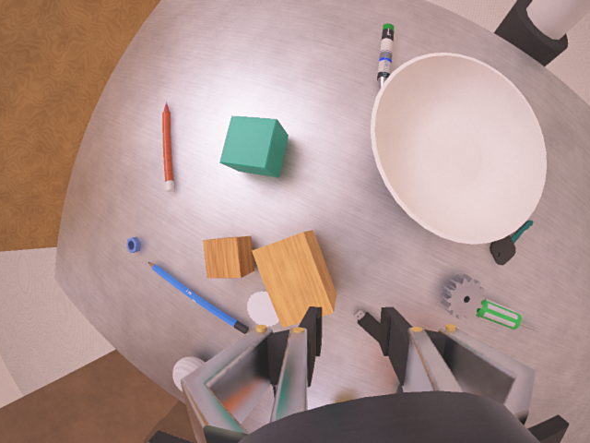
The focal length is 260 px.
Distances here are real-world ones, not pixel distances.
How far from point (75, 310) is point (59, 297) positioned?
0.773 ft

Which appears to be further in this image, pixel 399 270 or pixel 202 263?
pixel 202 263

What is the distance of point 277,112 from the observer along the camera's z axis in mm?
228

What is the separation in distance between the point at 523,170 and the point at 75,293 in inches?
22.79

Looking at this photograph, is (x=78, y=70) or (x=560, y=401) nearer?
(x=560, y=401)

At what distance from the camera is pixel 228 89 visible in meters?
0.239

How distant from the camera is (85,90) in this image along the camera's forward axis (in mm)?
341

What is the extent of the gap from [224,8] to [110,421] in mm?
746

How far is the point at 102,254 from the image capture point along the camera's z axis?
0.277 metres

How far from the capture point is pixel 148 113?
262 millimetres

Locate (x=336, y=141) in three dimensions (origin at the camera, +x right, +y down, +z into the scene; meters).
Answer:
(0.035, -0.070, 0.217)

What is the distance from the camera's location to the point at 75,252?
11.56 inches

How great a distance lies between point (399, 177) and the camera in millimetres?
187

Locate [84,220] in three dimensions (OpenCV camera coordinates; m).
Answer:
(-0.301, -0.002, 0.287)

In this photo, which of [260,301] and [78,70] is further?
[78,70]

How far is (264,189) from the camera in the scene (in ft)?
0.755

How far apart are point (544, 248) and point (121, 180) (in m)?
0.478
